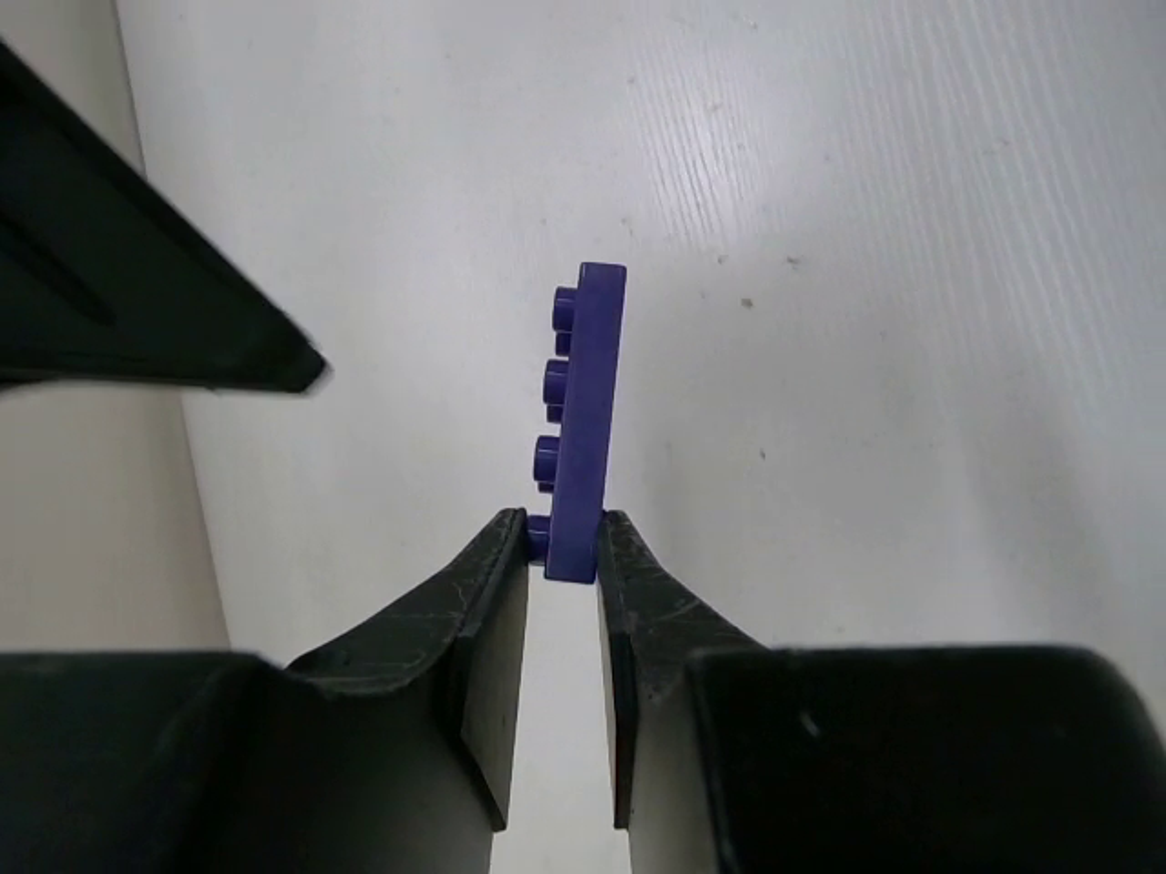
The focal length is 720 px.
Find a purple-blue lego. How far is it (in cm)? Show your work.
Position in the image: (587, 392)
Opposite edges: (558, 581), (591, 262)
Span in the image = sqrt((591 - 558)**2 + (581 - 262)**2) = 321 px
Physical span ~ 6.6 cm
Distance = focal length * physical span / span in the image = 720 * 6.6 / 321 = 14.8 cm
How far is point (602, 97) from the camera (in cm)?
36.4
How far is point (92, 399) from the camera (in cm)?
56.0
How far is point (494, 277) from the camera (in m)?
0.410
